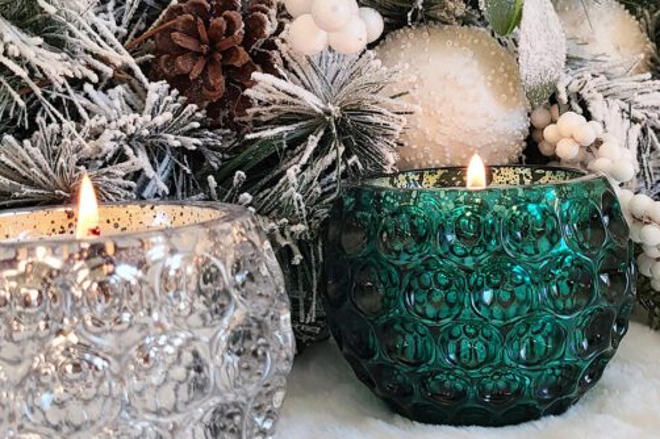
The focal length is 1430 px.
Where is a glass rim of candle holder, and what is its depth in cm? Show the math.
Position in the image: (492, 178)
Edge pixels: (345, 188), (602, 175)
Size in pixels = sqrt((602 - 345)^2 + (188 - 175)^2) = 257 px
True size ≈ 11.3 cm
Depth = focal length * true size / size in pixels = 1430 * 11.3 / 257 = 62.9 cm
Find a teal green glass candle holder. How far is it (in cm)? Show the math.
Position in the image: (479, 291)
Edge pixels: (324, 293), (634, 285)
Size in pixels = sqrt((634 - 324)^2 + (293 - 285)^2) = 310 px
True size ≈ 11.9 cm
Depth = focal length * true size / size in pixels = 1430 * 11.9 / 310 = 54.9 cm
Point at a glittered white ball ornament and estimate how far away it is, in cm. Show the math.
Position in the image: (455, 96)
Edge pixels: (402, 29), (508, 163)
Size in pixels = sqrt((508 - 402)^2 + (163 - 29)^2) = 171 px
True size ≈ 7.6 cm
Depth = focal length * true size / size in pixels = 1430 * 7.6 / 171 = 63.6 cm
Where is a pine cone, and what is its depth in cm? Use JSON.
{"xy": [220, 44], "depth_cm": 59.9}
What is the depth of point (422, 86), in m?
0.631
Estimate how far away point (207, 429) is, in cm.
46.3
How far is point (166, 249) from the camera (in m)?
0.455
